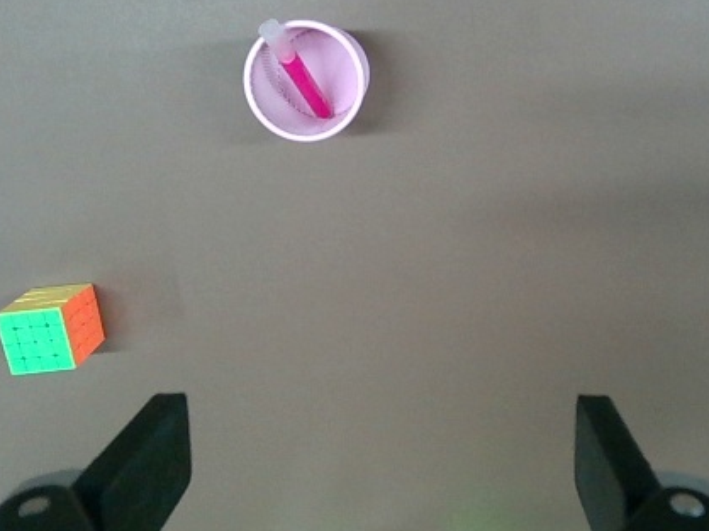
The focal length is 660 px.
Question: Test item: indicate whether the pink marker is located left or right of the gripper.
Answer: Left.

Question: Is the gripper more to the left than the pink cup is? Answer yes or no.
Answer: No.

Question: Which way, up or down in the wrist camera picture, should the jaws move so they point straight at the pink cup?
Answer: Up.

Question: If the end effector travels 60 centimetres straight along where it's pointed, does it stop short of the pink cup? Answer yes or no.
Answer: No.

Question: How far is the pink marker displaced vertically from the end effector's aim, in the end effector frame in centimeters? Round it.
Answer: Up by 11 centimetres.

